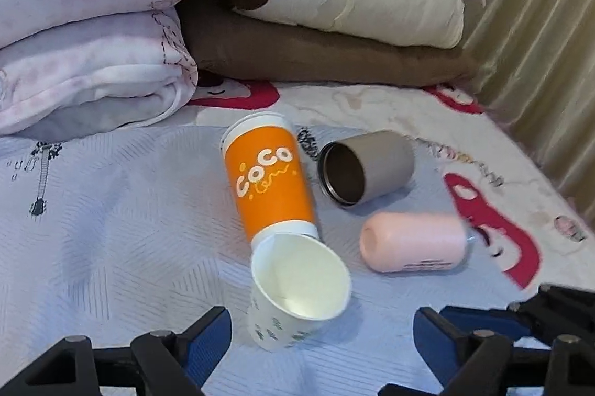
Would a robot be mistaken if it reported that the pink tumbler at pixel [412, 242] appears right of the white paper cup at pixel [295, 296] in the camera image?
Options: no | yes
no
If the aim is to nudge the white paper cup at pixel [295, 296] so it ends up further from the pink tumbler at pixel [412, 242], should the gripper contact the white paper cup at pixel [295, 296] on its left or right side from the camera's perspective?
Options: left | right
right
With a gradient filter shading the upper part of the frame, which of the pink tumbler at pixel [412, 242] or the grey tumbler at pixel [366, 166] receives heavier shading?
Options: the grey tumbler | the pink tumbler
the grey tumbler
